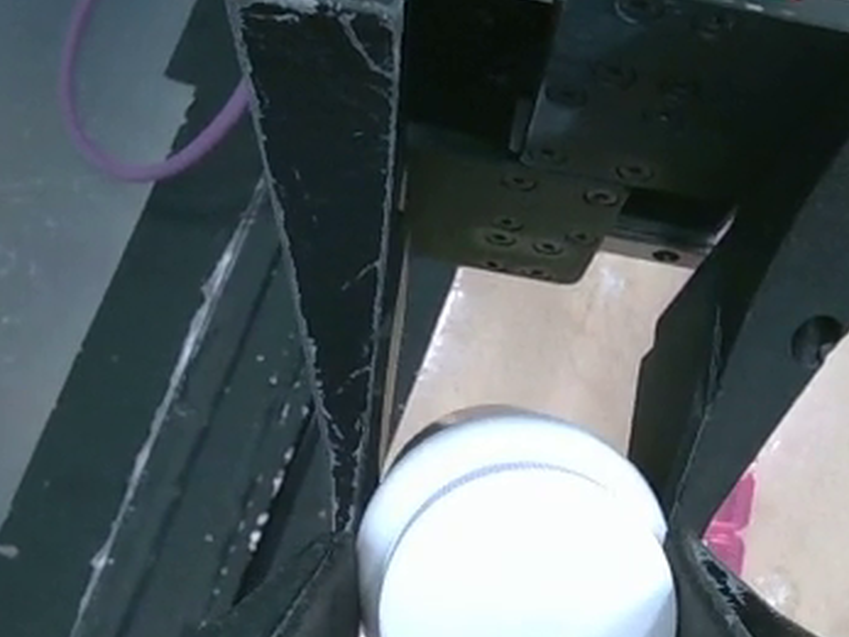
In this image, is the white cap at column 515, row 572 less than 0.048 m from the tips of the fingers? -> Yep.
